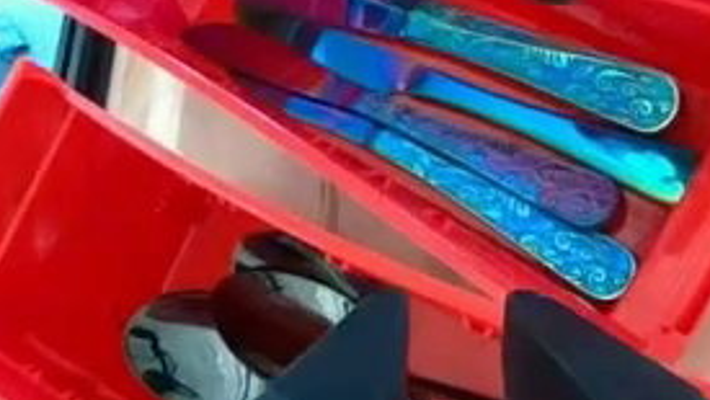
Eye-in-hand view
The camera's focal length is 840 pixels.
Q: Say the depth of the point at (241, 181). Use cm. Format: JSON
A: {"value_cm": 36.5}
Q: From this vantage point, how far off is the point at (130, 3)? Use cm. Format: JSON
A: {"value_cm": 38.6}
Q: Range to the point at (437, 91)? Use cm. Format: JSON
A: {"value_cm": 32.3}
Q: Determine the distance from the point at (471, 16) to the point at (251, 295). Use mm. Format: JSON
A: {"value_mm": 135}
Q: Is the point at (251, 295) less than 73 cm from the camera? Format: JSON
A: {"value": true}
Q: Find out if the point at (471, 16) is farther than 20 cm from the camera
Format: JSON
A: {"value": true}
